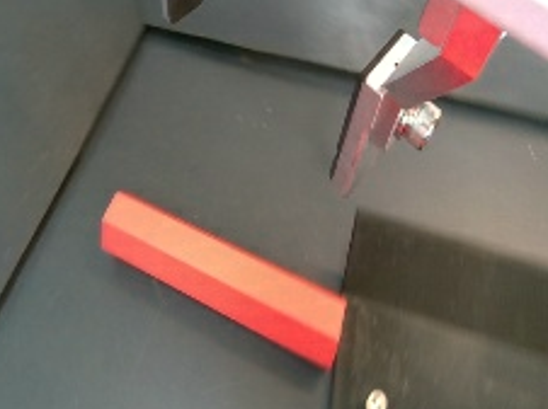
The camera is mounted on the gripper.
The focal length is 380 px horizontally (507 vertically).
**Question:** Can you estimate how long the red board at pixel column 297, row 315 is (inches)?
**Answer:** 5.8 inches

**Question:** depth from camera for the red board at pixel column 297, row 315
(Unit: inches)
**Answer:** 8.1 inches

